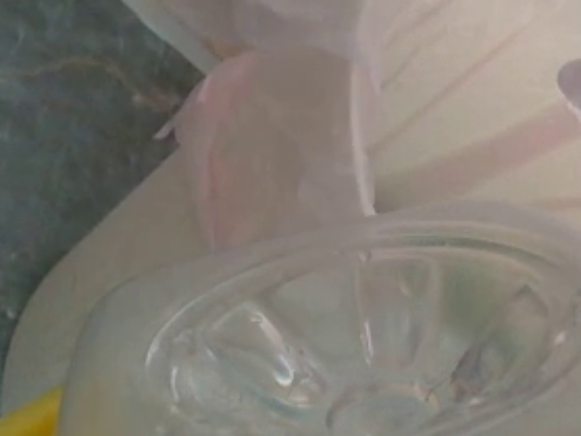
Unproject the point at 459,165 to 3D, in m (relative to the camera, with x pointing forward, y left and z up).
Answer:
(0.459, -0.096, 0.029)

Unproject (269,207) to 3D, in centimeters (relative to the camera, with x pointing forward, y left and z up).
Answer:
(23.0, 0.5, 0.3)

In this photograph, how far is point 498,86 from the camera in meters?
0.412

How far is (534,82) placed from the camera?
1.329ft

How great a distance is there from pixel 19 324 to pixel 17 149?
103 millimetres

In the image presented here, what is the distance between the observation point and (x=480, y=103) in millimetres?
424

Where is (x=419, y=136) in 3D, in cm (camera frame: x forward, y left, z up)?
(45.3, -7.2, 4.5)

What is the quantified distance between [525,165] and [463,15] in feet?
0.349

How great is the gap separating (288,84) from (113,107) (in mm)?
329

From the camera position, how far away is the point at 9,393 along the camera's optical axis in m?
0.434

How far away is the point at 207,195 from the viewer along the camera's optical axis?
0.272 metres

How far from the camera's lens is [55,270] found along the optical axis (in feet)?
1.487

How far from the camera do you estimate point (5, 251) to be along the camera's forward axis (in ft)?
1.547

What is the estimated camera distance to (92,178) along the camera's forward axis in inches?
20.35

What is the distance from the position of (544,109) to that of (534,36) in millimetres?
47

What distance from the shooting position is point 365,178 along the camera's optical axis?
21.2 cm

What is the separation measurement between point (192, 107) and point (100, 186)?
219 millimetres
